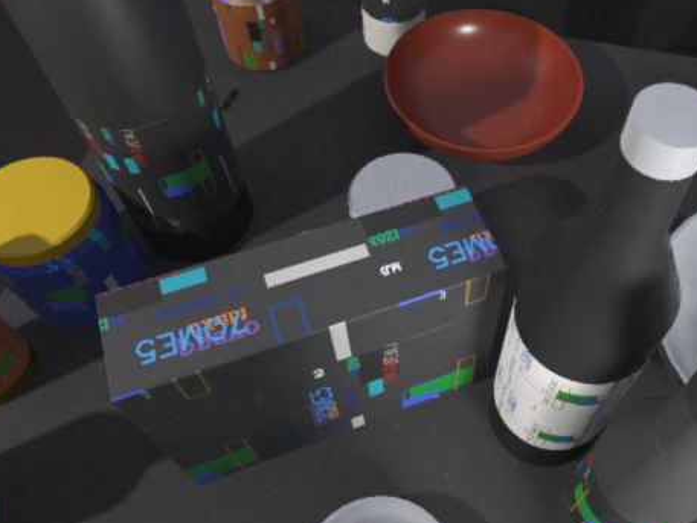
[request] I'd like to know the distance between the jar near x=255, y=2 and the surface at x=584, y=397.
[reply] Roughly 43.5 cm
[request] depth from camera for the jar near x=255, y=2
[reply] Roughly 60.6 cm
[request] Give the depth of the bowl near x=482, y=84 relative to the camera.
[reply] Roughly 64.2 cm
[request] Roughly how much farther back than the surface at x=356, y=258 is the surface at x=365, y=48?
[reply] Roughly 30.9 cm
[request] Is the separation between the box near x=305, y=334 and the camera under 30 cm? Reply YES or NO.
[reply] NO
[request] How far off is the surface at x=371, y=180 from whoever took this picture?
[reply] Roughly 46.5 cm
